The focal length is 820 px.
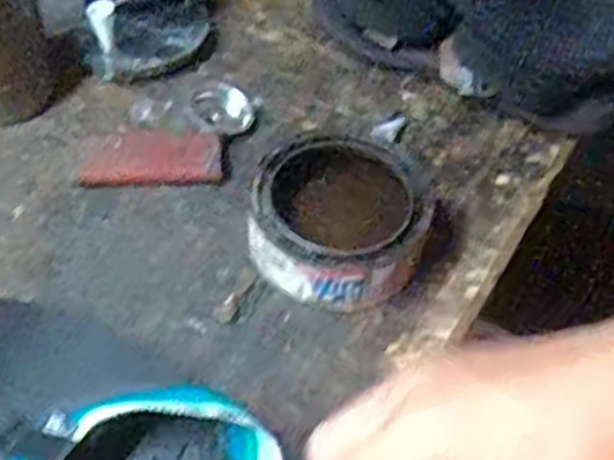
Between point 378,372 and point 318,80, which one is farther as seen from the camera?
point 318,80

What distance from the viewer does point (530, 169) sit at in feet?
1.831

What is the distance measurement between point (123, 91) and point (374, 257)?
0.236m

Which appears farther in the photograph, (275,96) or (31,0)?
(275,96)

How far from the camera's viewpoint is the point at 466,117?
588mm

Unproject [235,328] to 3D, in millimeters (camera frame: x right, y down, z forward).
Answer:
(-41, 57, 472)

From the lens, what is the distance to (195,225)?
0.516 m

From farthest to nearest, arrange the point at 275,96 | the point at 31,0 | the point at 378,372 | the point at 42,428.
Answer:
the point at 275,96 → the point at 31,0 → the point at 378,372 → the point at 42,428

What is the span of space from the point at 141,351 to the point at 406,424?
212mm

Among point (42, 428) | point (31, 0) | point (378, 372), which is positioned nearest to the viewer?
point (42, 428)

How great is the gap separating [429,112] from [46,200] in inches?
10.72

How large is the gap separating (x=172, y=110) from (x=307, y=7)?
0.148 meters

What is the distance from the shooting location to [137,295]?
0.482m

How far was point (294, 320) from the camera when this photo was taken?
1.553 ft

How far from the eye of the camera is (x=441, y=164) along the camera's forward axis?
554mm

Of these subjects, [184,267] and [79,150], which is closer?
[184,267]

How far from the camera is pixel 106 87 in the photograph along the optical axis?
57.7 centimetres

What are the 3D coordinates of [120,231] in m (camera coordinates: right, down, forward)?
(-0.116, 0.001, 0.510)

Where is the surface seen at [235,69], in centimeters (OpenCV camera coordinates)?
(-5.3, -11.8, 60.6)

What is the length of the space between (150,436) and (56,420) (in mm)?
47

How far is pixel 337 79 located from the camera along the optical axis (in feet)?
1.977

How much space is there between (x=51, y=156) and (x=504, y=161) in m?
0.305

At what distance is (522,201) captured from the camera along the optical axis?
1.752 ft
